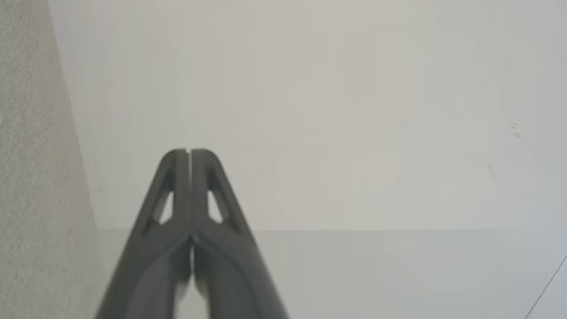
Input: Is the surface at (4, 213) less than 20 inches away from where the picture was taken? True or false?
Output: true
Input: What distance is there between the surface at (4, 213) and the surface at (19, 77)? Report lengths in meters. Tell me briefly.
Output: A string stretched from the surface at (4, 213) to the surface at (19, 77) would measure 0.088 meters.
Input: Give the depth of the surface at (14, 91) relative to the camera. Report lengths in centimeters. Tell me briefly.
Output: The distance from the camera to the surface at (14, 91) is 26.4 centimeters.
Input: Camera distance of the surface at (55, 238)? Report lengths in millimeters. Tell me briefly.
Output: From the viewpoint of this photo, the surface at (55, 238) is 352 millimeters away.
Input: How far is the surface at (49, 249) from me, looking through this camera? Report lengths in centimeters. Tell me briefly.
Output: The estimated depth of the surface at (49, 249) from the camera is 33.9 centimeters.
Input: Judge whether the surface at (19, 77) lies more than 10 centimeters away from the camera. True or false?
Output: true
